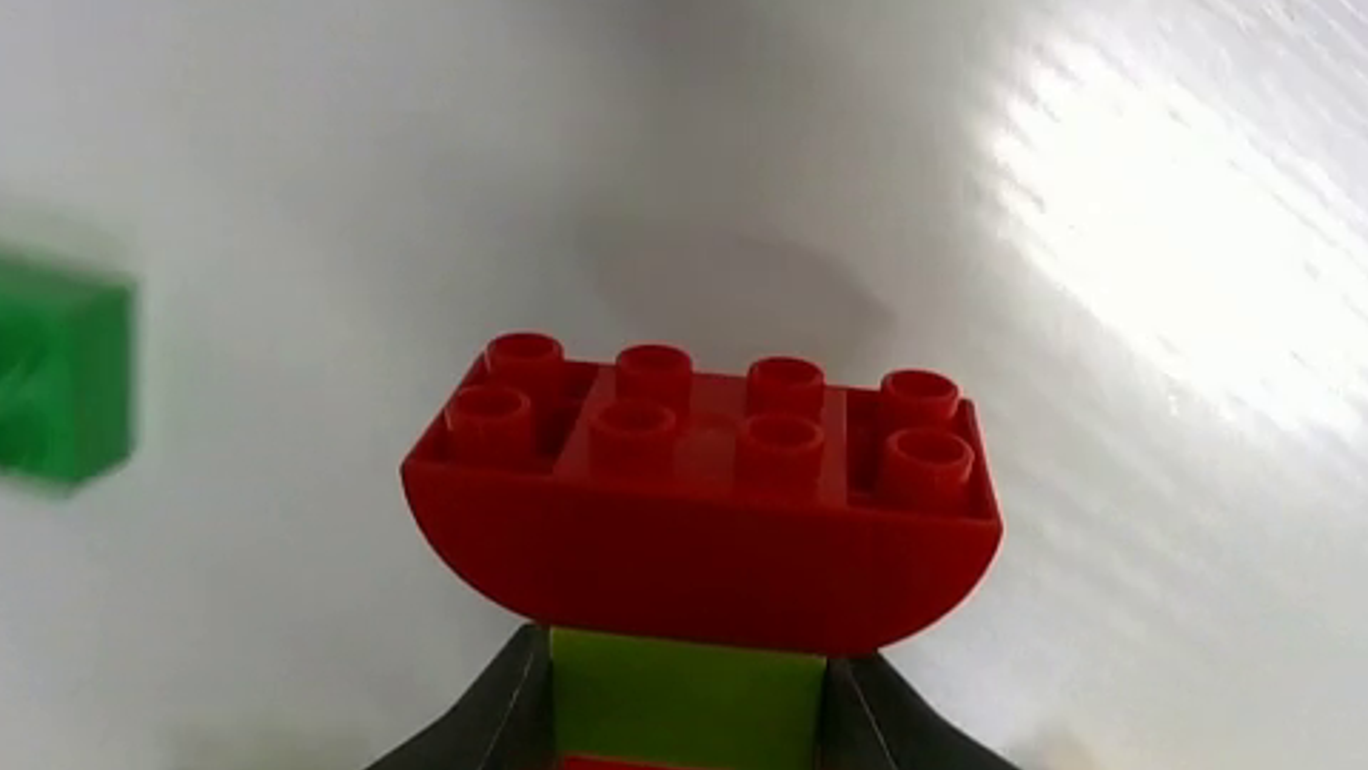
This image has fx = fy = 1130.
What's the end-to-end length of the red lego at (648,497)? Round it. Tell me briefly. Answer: About 6 centimeters, I think.
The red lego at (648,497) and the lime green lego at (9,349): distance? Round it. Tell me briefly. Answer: Close to 11 centimeters.
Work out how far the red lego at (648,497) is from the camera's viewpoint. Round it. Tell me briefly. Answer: Around 12 centimeters.
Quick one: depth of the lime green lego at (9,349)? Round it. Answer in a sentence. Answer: It's roughly 17 centimeters from the lens.
